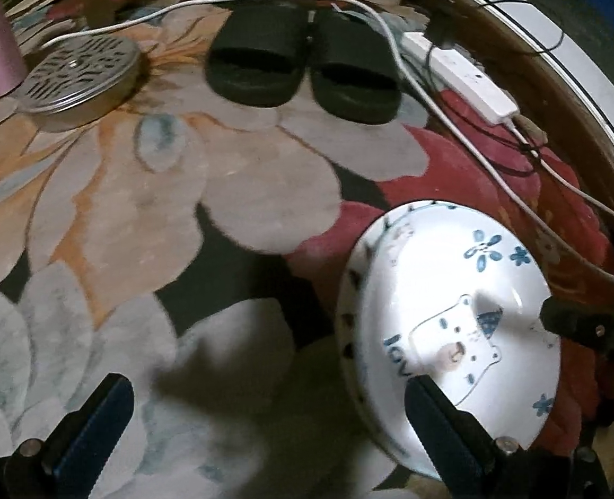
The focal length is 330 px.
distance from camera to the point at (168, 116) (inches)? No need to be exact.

10 in

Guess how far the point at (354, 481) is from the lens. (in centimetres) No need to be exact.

17 cm

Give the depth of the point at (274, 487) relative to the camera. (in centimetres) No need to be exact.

16 cm

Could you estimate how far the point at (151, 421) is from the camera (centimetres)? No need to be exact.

16 cm

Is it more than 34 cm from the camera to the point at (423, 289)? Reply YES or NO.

NO

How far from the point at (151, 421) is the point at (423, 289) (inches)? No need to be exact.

8 in

